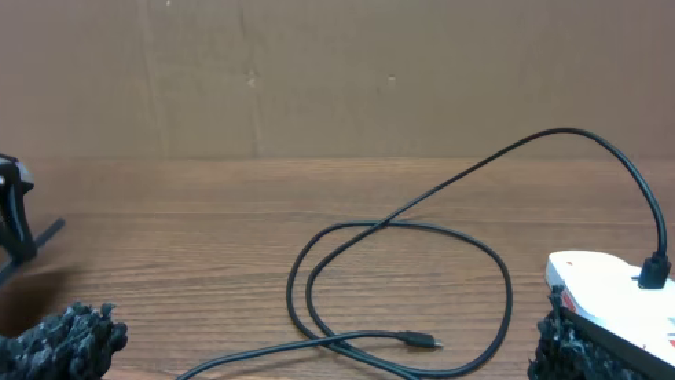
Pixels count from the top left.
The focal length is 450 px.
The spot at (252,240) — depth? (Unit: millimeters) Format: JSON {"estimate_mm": 462}
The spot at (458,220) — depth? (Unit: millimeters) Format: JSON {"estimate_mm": 479}
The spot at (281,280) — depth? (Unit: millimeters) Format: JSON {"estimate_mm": 404}
